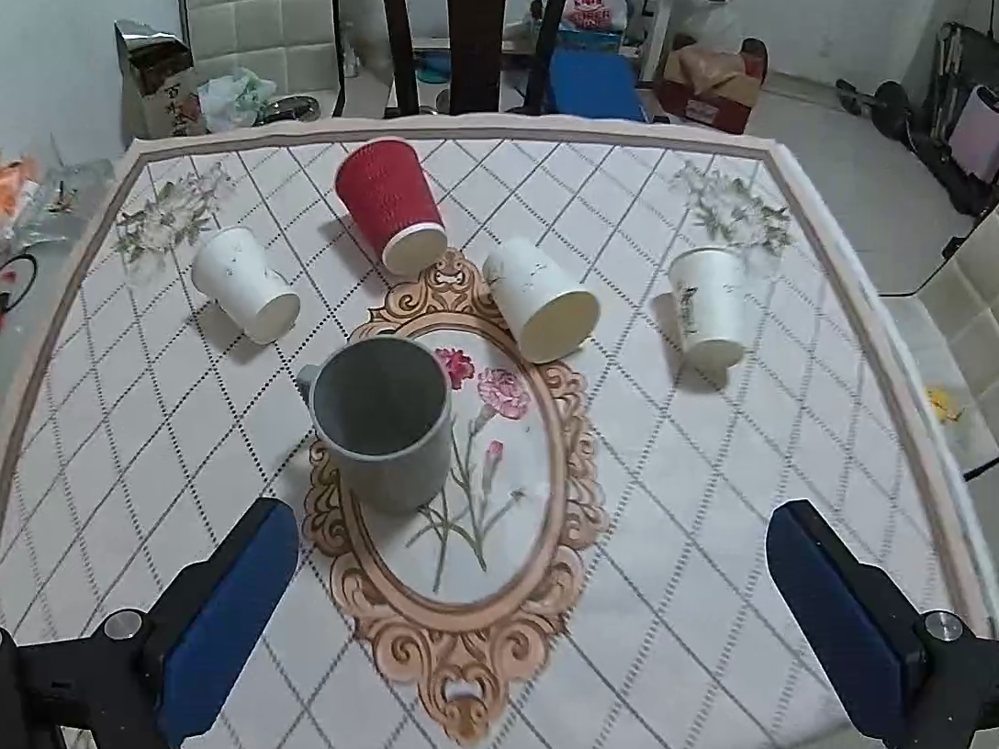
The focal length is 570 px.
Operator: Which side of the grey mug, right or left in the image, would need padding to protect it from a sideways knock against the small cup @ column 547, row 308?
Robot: right
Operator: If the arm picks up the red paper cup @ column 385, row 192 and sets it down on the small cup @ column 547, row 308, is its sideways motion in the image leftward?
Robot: no
